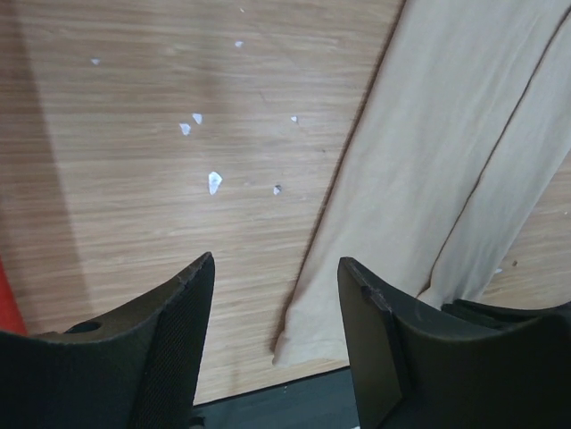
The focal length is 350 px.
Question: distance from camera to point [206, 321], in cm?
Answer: 13.1 centimeters

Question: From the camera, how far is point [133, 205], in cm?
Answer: 23.2 centimeters

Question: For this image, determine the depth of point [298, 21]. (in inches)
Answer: 8.6 inches

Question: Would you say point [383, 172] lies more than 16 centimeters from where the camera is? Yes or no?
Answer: Yes

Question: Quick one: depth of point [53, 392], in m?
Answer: 0.048 meters

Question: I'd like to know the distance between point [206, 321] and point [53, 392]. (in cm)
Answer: 8.4 centimeters

